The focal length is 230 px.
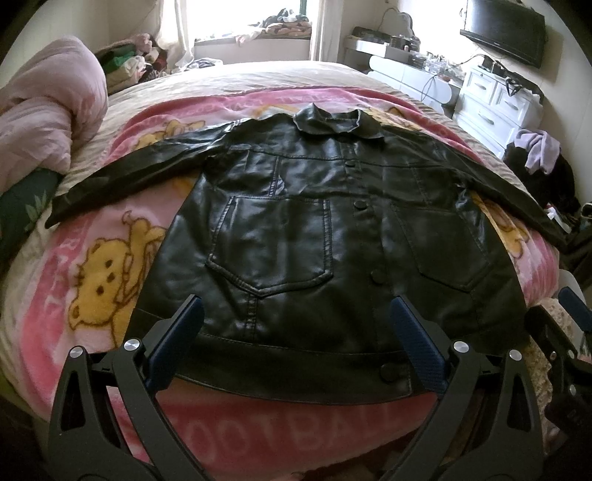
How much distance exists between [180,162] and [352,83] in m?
0.886

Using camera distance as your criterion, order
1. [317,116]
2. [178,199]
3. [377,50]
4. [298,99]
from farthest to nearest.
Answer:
[377,50] → [298,99] → [317,116] → [178,199]

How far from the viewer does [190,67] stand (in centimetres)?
167.8

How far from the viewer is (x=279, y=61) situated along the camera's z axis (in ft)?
4.188

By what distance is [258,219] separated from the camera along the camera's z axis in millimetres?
262

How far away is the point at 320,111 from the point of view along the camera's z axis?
1.631ft

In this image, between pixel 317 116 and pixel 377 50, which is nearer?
pixel 317 116

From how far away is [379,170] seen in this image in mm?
357

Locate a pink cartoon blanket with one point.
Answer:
[93, 281]

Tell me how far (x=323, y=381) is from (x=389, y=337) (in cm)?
6.7

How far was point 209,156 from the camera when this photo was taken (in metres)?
0.332

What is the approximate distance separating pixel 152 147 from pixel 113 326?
1.192 ft

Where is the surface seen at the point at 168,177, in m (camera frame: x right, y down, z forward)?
(-0.207, -0.094, 0.320)

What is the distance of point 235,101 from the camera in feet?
1.946

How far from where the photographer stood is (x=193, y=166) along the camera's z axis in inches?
12.84

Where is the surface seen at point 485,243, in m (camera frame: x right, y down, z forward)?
(0.261, 0.011, 0.233)

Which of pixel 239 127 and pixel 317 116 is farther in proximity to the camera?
pixel 317 116

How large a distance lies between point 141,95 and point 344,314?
1392 mm
